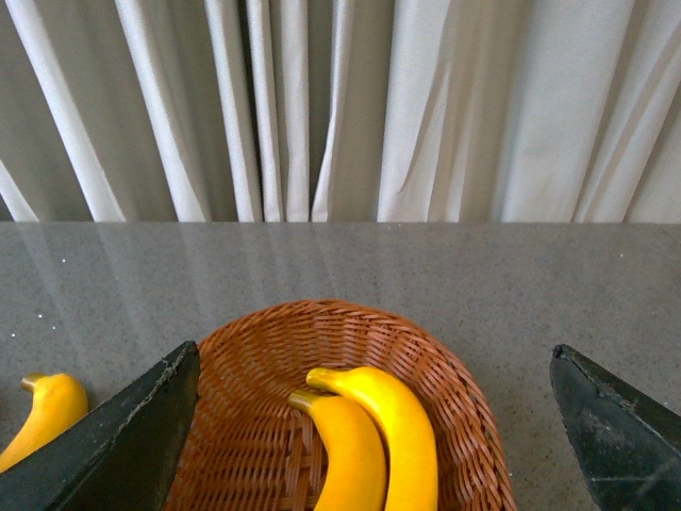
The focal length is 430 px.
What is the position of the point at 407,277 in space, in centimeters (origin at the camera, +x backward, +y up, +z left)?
(-52.5, -2.1, -8.2)

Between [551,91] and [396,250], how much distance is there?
274mm

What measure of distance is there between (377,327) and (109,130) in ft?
1.630

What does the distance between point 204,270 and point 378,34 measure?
0.361m

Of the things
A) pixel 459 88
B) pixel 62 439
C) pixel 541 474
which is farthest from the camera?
pixel 459 88

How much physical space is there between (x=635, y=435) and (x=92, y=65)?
26.85 inches

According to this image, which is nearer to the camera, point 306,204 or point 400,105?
point 400,105

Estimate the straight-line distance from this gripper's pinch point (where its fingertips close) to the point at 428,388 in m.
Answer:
0.250

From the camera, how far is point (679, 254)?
0.557 m

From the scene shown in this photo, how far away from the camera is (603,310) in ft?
1.530

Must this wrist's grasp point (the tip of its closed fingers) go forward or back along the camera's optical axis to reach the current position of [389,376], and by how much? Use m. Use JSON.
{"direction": "forward", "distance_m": 0.233}

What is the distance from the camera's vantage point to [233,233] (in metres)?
0.620

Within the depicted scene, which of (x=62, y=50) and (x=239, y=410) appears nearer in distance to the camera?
(x=239, y=410)

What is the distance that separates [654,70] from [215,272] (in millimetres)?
574

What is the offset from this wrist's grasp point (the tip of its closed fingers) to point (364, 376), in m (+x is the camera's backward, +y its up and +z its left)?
(-0.233, -0.069, -0.011)

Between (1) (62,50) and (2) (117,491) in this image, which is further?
(1) (62,50)

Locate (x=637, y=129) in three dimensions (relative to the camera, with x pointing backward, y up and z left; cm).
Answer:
(-53.1, 16.6, -37.6)

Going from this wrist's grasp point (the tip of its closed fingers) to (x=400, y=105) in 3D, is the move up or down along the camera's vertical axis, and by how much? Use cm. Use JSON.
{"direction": "up", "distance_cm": 21.4}

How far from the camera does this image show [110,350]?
1.405 ft

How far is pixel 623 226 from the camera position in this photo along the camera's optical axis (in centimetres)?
62.4

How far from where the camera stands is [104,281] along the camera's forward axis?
0.527m

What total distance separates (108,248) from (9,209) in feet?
0.676

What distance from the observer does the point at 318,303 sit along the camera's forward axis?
1.238 feet

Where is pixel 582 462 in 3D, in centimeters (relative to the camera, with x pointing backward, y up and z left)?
(-8.8, -4.3, -5.1)

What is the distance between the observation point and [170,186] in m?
0.628

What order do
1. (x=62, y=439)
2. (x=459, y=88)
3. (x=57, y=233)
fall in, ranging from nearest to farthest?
(x=62, y=439) → (x=459, y=88) → (x=57, y=233)

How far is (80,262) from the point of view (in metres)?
0.564
